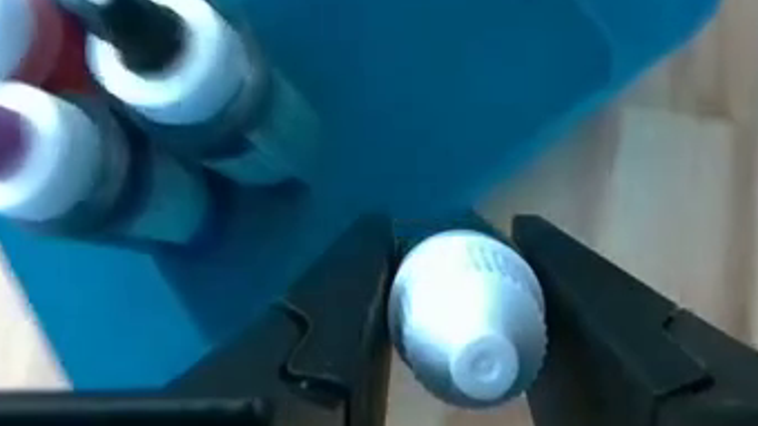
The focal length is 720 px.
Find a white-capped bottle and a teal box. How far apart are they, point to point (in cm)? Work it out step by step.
White-capped bottle: pixel (462, 315), depth ~ 7.5 cm
Teal box: pixel (418, 54), depth ~ 24.2 cm
Difference across the image ~ 4.4 cm
Depth difference = 24.2 - 7.5 = 16.7 cm
Straight-line distance = sqrt(difference across the image**2 + depth difference**2) = sqrt(4.4**2 + 16.7**2) = 17.3 cm
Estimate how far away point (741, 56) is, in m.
0.233
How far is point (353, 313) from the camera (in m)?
0.074
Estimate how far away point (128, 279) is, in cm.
23.1
